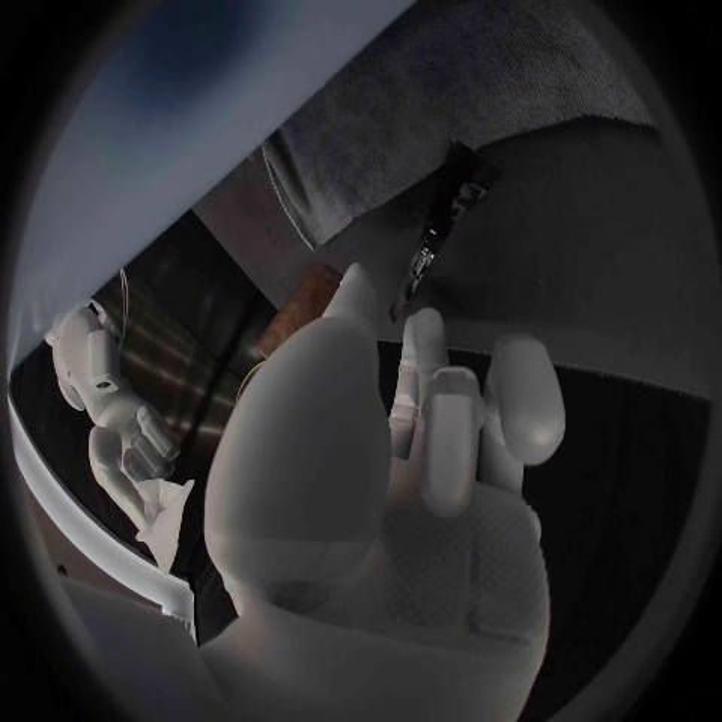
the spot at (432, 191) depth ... 11.1 cm
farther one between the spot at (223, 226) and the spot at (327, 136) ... the spot at (223, 226)
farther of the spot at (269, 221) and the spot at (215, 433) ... the spot at (215, 433)
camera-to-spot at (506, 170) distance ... 7.4 cm
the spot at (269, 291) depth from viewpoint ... 50.3 cm
